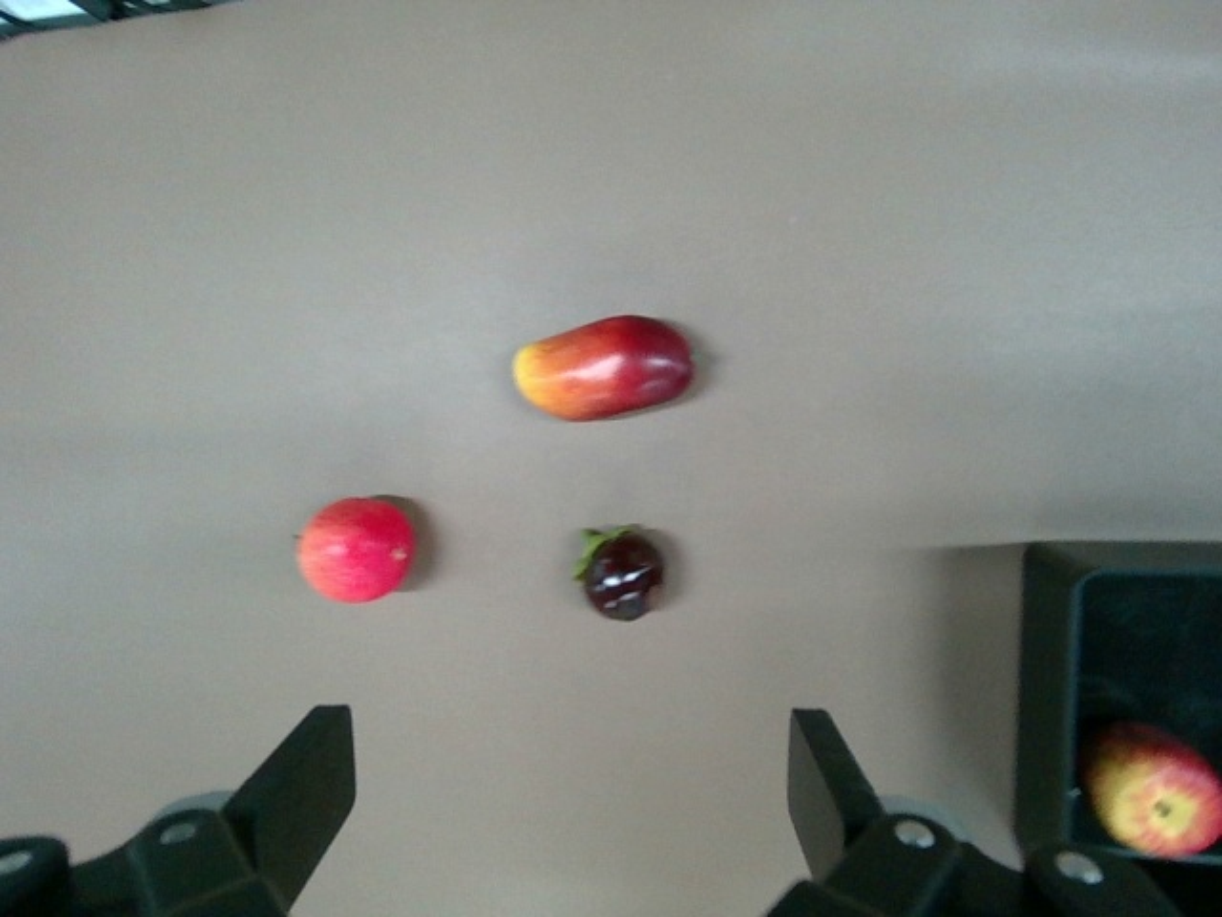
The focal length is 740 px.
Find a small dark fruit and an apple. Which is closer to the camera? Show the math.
Small dark fruit: pixel (621, 568), depth: about 50.0 cm
Apple: pixel (1152, 788), depth: about 44.0 cm
Depths: 44.0 < 50.0
Closer: apple
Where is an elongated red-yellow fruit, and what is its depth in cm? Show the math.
Position in the image: (621, 363)
Edges: (519, 389), (688, 347)
Size in the image = sqrt((688 - 519)^2 + (389 - 347)^2) = 174 px
Actual size: about 11.6 cm
Depth = focal length * actual size / size in the image = 740 * 11.6 / 174 = 49.3 cm
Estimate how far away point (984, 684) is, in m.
0.515
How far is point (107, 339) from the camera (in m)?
0.602
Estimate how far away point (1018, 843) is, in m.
0.516
